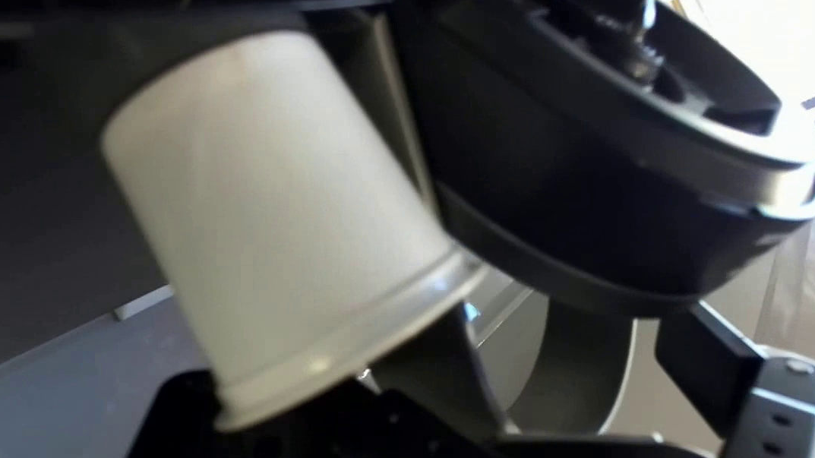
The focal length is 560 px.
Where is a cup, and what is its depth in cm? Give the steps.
Location: (277, 225)
Edges: (199, 55), (363, 368)
Apparent size = √((363 − 199)² + (368 − 55)²) = 353 px
Actual size ≈ 4.5 cm
Distance from the camera = focal length × actual size ÷ apparent size = 560 × 4.5 ÷ 353 = 7.1 cm
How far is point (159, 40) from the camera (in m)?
0.064
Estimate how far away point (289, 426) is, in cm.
11.4
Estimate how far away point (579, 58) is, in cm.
9.8
